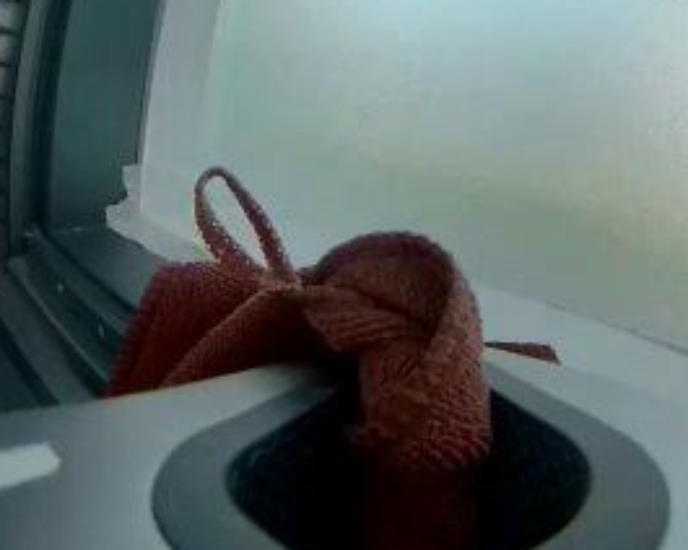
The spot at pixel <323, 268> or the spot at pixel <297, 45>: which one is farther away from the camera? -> the spot at pixel <297, 45>
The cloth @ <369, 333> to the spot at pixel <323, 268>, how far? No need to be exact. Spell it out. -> twenty millimetres
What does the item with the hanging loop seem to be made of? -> Textured fabric, like terry towelling
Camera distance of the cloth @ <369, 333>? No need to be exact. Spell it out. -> eighty-six millimetres
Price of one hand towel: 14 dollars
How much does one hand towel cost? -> 14 dollars
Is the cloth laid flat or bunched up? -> The cloth is bunched up and twisted.
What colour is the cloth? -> The cloth is a reddish brown.
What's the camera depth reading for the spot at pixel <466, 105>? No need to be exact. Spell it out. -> one hundred fifteen millimetres
